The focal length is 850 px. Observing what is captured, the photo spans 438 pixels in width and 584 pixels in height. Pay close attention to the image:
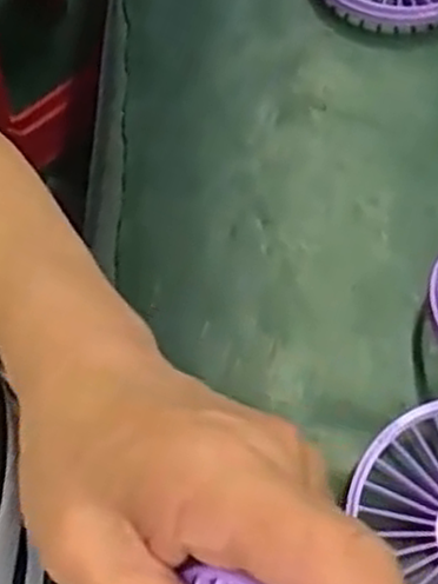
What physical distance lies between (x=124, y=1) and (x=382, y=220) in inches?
6.74

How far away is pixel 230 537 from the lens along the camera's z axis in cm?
18.0

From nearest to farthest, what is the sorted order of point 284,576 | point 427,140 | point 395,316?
1. point 284,576
2. point 395,316
3. point 427,140

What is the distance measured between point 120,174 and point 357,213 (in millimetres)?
105

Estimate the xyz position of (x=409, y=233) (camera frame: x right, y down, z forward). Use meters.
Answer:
(0.081, -0.025, 0.364)

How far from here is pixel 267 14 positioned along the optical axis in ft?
1.372

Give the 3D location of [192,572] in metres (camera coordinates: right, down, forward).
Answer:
(-0.006, 0.065, 0.201)

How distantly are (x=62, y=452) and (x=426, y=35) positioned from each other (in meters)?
0.294

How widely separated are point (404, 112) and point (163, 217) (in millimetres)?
122

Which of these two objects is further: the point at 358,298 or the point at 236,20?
the point at 236,20

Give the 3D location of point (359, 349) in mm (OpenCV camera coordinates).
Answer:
(56, 22, 344)

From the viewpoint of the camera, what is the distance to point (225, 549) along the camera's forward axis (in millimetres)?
182

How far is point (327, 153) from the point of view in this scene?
381 millimetres

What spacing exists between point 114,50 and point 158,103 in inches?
1.52

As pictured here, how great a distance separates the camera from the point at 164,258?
36.7 centimetres

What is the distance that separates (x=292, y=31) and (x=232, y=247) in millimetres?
126

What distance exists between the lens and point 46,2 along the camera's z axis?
1.258 meters

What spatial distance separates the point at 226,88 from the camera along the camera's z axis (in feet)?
1.299

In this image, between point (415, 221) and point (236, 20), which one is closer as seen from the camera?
point (415, 221)

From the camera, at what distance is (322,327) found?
1.146ft

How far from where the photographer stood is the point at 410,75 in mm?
399

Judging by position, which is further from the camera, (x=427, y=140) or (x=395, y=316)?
(x=427, y=140)

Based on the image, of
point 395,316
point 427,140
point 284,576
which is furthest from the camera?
point 427,140
